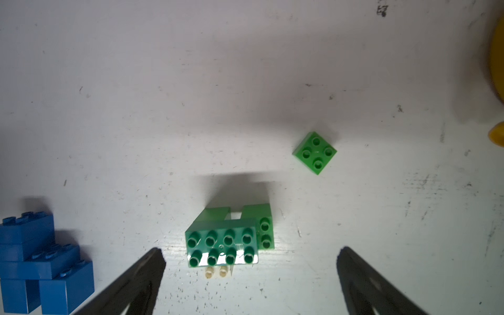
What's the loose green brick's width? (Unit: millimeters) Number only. 35
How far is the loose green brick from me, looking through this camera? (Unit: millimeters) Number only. 187
